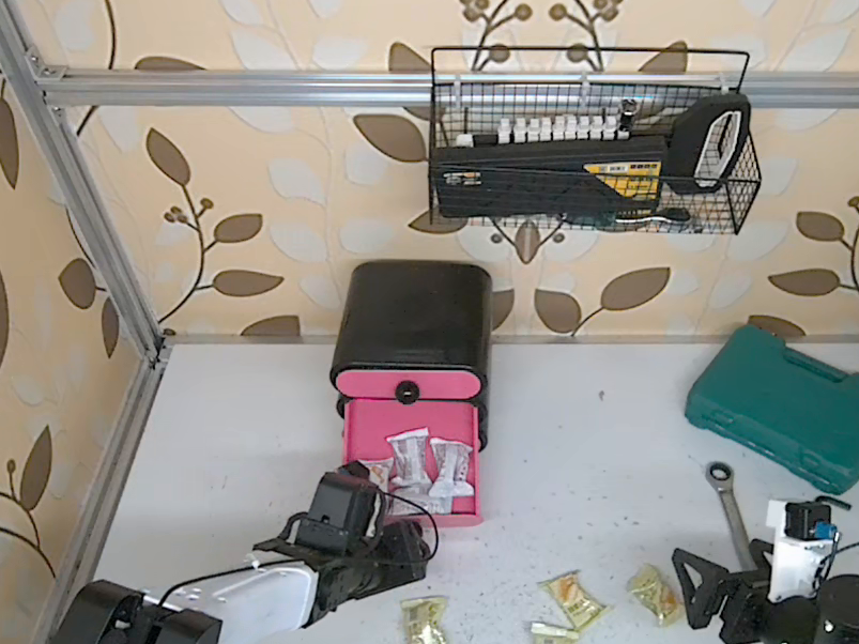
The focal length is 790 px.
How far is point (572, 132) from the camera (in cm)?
85.1
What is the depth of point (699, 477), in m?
1.07
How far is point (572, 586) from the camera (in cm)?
94.6
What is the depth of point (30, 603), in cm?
97.4
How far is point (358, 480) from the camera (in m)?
0.77
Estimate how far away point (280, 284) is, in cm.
118.5
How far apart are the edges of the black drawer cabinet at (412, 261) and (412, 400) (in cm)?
23.8
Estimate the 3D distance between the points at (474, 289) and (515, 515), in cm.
31.2
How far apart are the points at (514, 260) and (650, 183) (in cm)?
33.3
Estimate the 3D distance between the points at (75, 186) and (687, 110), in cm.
77.2
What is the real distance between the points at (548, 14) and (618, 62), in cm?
10.2
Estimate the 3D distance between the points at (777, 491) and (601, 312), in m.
0.38
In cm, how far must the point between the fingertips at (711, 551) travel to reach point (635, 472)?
27.8
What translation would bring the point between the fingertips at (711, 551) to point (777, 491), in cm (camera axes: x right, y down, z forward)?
16.0, -3.9, 24.3
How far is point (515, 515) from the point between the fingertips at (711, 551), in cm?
29.3
